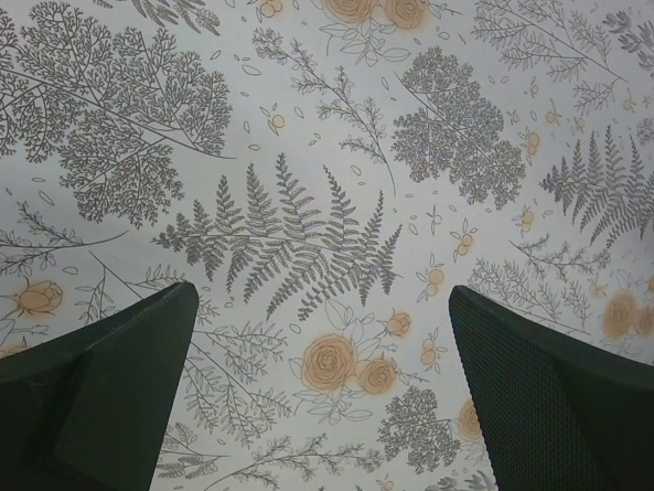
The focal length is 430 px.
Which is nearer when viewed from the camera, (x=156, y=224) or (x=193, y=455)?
(x=156, y=224)

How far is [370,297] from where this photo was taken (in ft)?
0.970

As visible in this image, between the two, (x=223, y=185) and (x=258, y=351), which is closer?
(x=223, y=185)

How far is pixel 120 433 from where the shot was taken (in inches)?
3.87

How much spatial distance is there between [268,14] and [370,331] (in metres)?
0.209

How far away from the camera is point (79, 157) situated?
220 mm

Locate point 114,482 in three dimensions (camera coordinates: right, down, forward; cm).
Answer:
(-4.8, 5.3, 9.5)

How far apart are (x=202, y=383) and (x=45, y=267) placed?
0.108 meters

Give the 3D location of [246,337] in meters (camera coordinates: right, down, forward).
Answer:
(-0.050, 0.056, 0.267)

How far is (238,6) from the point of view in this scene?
239 mm

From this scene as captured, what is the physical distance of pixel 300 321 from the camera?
0.915 ft

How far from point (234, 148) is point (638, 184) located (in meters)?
0.357

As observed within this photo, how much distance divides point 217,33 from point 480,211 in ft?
0.703

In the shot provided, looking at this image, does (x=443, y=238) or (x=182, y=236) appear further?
(x=443, y=238)

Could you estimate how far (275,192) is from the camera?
0.858ft

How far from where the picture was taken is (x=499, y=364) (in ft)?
0.360

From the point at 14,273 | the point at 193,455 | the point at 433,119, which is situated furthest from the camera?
the point at 433,119

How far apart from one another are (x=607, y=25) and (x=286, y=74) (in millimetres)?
276

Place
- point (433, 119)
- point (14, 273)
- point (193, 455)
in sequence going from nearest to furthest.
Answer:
1. point (14, 273)
2. point (193, 455)
3. point (433, 119)

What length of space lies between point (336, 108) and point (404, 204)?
0.079 meters

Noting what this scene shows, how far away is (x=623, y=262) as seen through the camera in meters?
0.390

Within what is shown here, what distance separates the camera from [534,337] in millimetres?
97

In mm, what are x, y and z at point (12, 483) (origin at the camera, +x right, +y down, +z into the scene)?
(-50, 38, 68)
